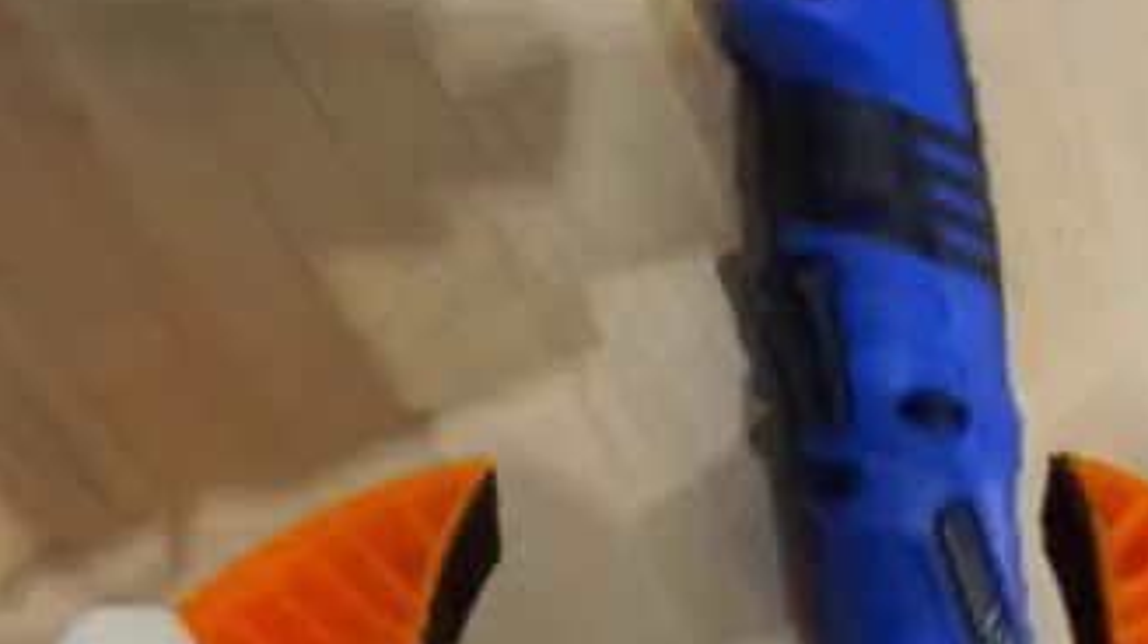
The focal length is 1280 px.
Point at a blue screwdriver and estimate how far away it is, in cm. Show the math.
Position in the image: (873, 257)
Endpoints: (783, 420), (1009, 392)
Size in the image = sqrt((1009 - 783)**2 + (420 - 392)**2) = 228 px
Actual size ~ 4.6 cm
Distance = focal length * actual size / size in the image = 1280 * 4.6 / 228 = 25.8 cm
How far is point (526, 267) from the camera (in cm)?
23.5
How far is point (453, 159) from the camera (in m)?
0.221
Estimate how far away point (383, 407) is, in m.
0.228
